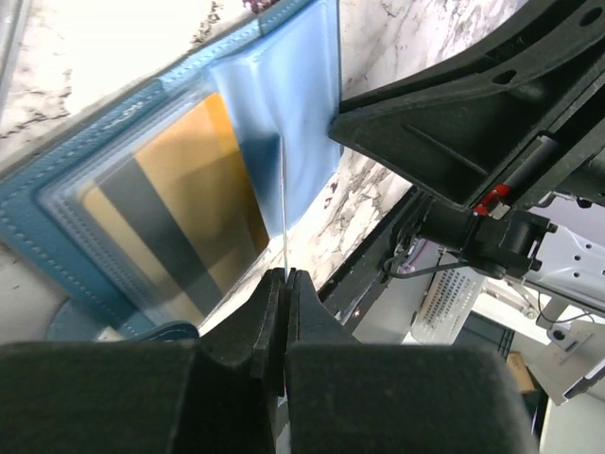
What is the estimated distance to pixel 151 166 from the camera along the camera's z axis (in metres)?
0.11

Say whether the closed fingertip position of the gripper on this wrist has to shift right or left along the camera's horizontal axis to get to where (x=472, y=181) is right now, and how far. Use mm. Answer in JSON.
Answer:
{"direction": "right", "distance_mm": 90}

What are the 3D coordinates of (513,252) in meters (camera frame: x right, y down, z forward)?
(0.239, 0.023, 0.423)

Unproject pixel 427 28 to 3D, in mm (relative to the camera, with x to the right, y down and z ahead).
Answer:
(94, -155, 282)

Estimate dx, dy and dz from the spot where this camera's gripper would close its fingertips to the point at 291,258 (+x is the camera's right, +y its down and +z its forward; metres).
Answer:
(-0.002, -0.002, 0.089)

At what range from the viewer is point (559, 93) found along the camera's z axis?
0.491 feet

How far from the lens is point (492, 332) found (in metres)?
2.69

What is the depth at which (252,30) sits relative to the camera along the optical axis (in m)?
0.13

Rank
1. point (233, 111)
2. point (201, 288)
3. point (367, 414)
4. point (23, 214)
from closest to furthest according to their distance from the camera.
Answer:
point (367, 414), point (23, 214), point (233, 111), point (201, 288)

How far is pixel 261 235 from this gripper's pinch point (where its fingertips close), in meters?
0.04

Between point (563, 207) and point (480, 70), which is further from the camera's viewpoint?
point (563, 207)

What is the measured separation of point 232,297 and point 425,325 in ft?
3.04

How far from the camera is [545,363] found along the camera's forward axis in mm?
911

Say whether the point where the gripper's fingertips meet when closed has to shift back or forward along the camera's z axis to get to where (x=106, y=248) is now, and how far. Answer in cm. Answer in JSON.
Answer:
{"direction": "back", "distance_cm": 3.9}

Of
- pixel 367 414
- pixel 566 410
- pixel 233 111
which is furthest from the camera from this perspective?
pixel 566 410

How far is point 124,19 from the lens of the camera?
0.10 metres

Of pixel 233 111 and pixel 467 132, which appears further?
pixel 467 132

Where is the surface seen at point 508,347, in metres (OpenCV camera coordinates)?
(1.432, 0.820, 2.598)

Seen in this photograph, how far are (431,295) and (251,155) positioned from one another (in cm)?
91.4

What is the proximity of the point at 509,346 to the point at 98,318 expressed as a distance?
3.02 m

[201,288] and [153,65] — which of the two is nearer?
[153,65]

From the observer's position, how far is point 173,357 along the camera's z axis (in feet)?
0.11

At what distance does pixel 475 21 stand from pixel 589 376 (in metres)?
0.66

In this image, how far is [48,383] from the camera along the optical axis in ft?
0.10

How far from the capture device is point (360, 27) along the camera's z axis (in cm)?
19.9

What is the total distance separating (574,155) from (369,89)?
0.12 m

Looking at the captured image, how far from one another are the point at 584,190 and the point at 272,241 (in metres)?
0.16
